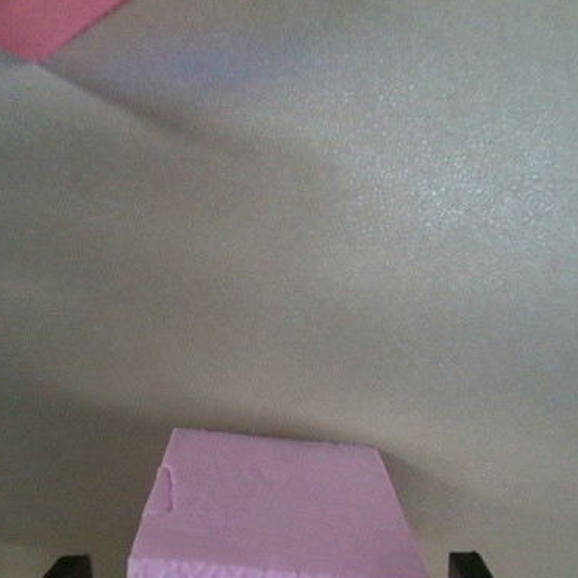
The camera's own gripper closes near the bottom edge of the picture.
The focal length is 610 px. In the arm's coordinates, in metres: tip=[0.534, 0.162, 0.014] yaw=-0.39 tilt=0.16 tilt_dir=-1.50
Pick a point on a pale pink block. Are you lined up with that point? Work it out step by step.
Pale pink block: pixel (271, 528)
Spot straight below the gripper: (271, 563)
Offset right in the image: about -0.001 m
Offset up in the image: about 0.028 m
Image right, in the arm's axes = (cos(yaw), sin(yaw)) = (cos(-0.39), sin(-0.39)) = (0.925, -0.380)
Image up, in the arm's axes = (-sin(yaw), cos(yaw)) = (0.380, 0.925)
Move = offset right * image right + offset up * image up = -0.001 * (0.925, -0.380) + 0.028 * (0.380, 0.925) = (0.010, 0.026) m
Goal = tip + move = (0.534, 0.162) + (0.010, 0.026) = (0.544, 0.188) m
Length of the move = sqrt(0.010^2 + 0.026^2) = 0.028 m
Lined up (within 0.02 m)? 0.028 >= 0.02, so no
